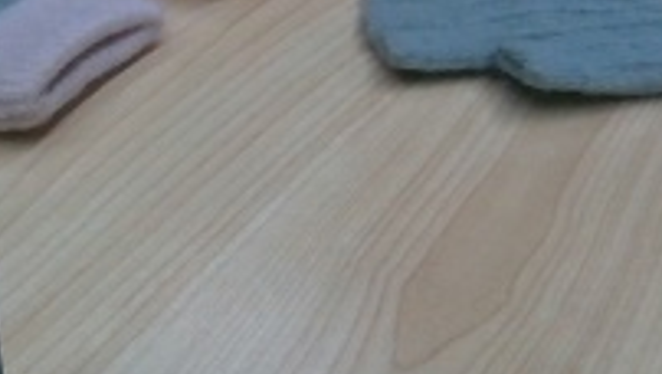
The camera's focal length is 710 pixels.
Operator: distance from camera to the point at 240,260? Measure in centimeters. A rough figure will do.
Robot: I'd estimate 18 centimeters.
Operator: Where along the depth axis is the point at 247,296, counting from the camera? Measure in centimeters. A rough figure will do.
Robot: Approximately 17 centimeters.
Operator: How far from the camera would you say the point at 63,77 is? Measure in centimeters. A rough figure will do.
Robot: Roughly 22 centimeters.
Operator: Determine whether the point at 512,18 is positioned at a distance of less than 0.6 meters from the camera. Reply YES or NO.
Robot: YES
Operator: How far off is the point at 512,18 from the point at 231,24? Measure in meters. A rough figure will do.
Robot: Somewhere around 0.10 meters.
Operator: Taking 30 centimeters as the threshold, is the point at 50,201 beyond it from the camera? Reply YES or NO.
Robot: NO
